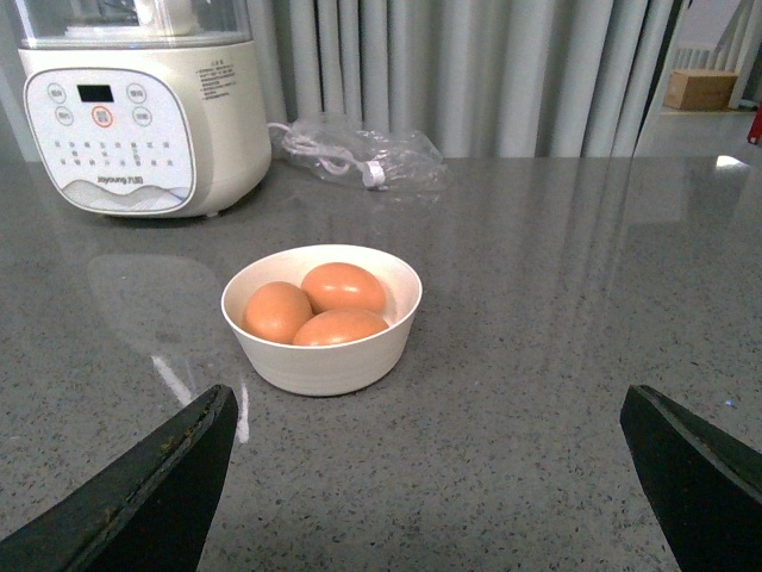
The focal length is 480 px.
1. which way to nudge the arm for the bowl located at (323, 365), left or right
Left.
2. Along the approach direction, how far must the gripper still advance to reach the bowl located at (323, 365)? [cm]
Approx. 12.0 cm.
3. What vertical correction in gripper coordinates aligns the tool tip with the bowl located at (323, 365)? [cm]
8.7 cm down.
